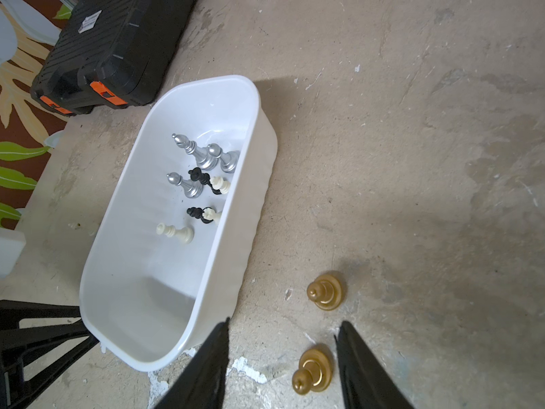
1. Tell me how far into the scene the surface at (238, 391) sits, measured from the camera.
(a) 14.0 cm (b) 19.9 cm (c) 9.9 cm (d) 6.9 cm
(b)
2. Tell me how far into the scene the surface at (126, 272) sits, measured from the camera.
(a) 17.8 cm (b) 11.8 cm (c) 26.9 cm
(c)
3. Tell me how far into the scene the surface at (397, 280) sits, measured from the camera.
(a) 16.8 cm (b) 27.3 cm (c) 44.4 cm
(a)
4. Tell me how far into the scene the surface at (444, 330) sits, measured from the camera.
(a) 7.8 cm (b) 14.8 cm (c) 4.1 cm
(b)
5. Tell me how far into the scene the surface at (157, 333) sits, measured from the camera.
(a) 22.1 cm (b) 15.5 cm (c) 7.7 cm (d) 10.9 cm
(a)
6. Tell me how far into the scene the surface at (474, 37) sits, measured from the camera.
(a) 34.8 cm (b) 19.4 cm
(b)
